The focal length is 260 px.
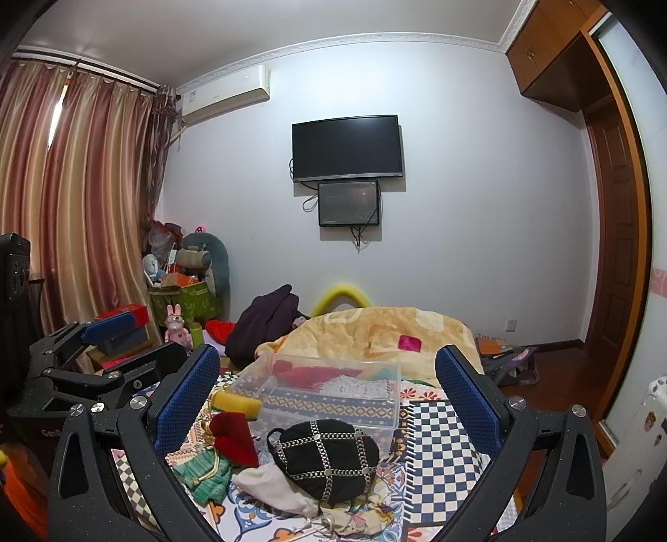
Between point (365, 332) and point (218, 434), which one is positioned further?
point (365, 332)

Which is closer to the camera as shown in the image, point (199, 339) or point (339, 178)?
point (199, 339)

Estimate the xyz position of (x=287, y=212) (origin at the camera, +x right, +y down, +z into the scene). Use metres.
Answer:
(-0.274, -0.452, 1.766)

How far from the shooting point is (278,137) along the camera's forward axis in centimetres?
167.6

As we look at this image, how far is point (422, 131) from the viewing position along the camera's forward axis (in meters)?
1.447

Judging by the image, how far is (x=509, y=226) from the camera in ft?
4.663

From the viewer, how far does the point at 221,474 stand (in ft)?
0.775

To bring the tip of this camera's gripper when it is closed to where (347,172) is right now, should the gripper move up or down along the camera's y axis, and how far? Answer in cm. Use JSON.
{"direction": "up", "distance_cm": 70.3}

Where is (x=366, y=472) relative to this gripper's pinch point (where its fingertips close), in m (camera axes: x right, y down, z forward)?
(0.044, 0.185, 0.097)

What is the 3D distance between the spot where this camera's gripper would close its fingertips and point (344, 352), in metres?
0.779

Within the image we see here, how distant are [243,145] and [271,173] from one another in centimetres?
36.7

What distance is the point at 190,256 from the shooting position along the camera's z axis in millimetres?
1791

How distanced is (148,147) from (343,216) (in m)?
1.818

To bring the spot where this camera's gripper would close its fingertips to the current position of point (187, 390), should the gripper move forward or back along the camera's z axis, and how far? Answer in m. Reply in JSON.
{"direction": "back", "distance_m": 0.050}

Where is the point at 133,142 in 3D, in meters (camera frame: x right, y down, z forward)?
(-1.613, -1.118, 1.477)

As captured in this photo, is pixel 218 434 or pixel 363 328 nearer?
pixel 218 434

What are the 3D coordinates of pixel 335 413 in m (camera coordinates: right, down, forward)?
(0.015, 0.231, 0.392)

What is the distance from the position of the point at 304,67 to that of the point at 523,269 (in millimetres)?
2226

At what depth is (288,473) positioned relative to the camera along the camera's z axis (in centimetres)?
21.9

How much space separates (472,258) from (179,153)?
2559 millimetres

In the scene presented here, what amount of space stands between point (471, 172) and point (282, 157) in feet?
4.322

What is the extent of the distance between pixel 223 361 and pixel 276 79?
6.637 feet

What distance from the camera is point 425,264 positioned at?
1615mm

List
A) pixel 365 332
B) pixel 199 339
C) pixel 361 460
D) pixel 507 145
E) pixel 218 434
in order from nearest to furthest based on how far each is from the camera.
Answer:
pixel 361 460 → pixel 218 434 → pixel 365 332 → pixel 199 339 → pixel 507 145

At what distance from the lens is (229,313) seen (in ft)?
6.659

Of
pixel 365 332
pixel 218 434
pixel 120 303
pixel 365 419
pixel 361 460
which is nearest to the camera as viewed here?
pixel 361 460

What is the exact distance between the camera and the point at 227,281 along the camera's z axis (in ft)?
6.003
